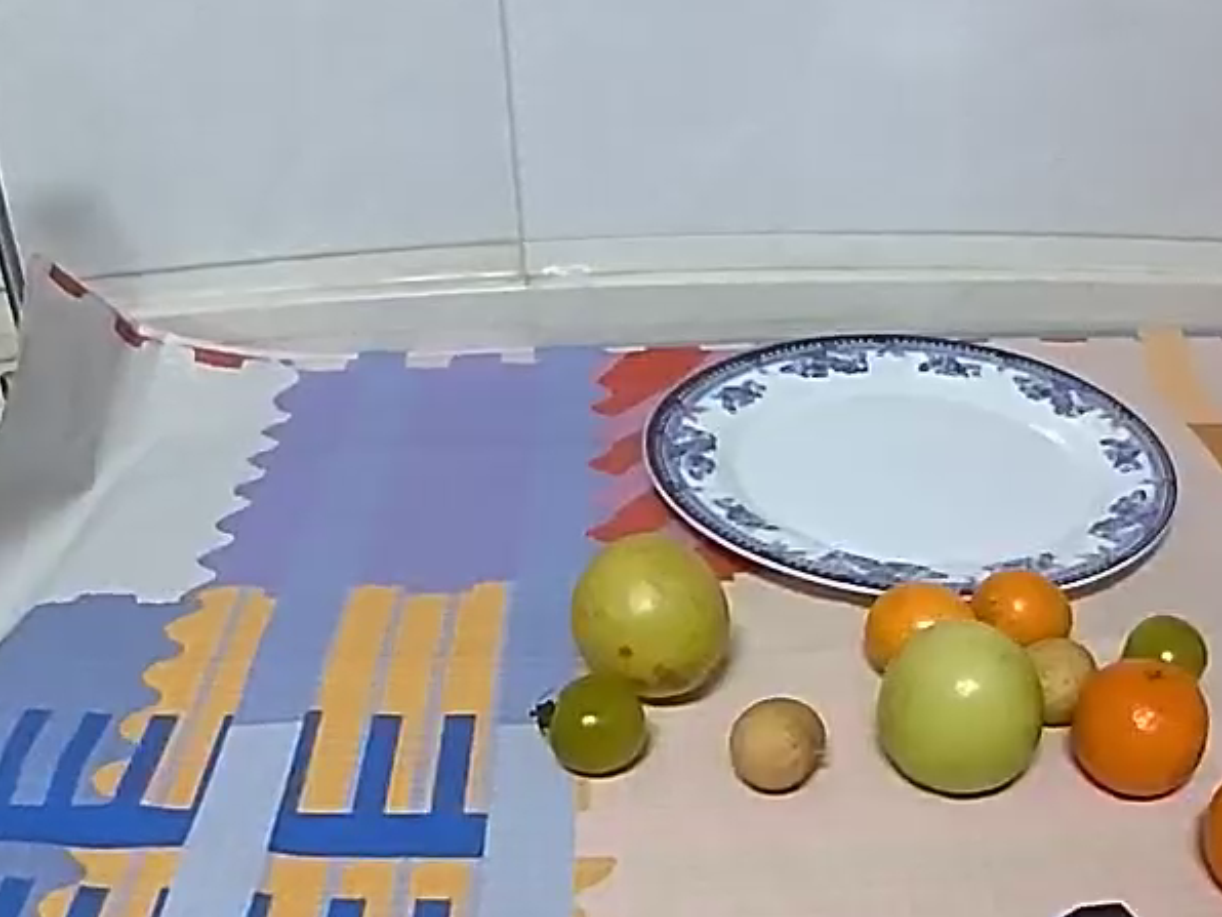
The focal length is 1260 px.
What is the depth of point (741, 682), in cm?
39.8
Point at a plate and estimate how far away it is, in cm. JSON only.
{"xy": [847, 462], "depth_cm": 50.7}
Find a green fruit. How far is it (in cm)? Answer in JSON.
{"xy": [960, 712], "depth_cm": 32.8}
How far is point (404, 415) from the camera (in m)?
0.579
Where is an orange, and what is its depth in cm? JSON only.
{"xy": [1143, 712], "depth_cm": 32.1}
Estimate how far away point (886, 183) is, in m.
0.569
